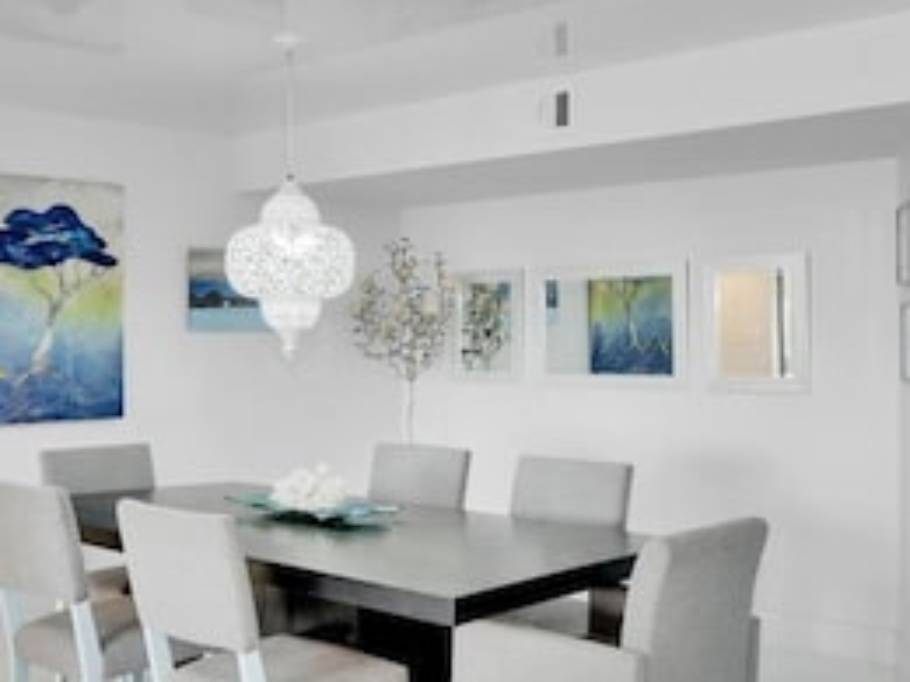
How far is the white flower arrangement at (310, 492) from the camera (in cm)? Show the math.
Edges: (268, 499), (349, 483)
Real size ≈ 27.4 cm
Size in pixels = sqrt((349 - 268)^2 + (499 - 483)^2) = 83 px
Focal length ≈ 1250 px
Distance from the camera = focal length * real size / size in pixels = 1250 * 27.4 / 83 = 412.7 cm
